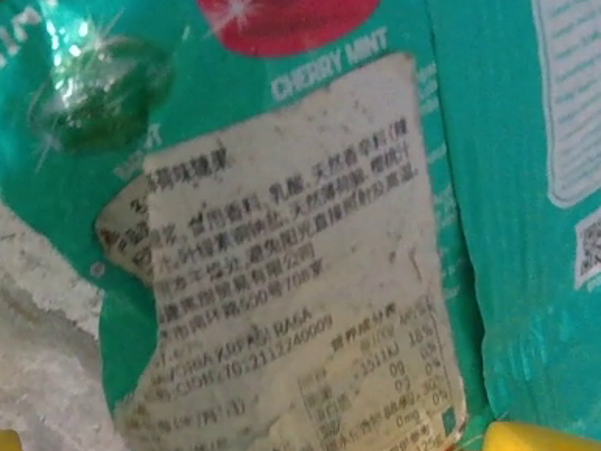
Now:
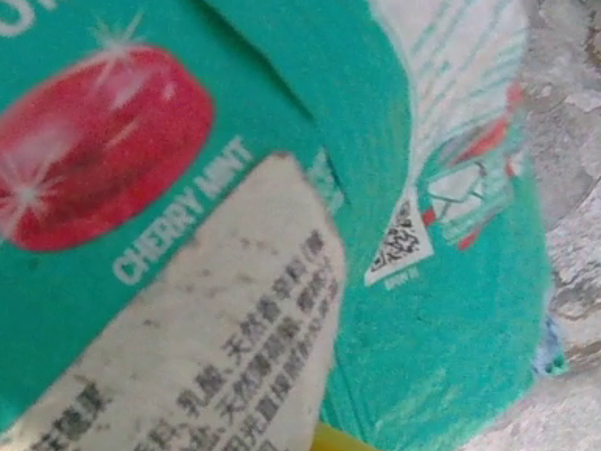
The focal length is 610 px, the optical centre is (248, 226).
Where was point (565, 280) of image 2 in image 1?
out of view
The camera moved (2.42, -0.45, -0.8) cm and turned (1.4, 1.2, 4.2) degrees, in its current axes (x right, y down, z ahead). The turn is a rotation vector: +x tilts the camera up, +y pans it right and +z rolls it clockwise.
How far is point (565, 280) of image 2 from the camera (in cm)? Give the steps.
Match in image 1: out of view, so can't triangulate
Estimated depth ≈ 16.2 cm
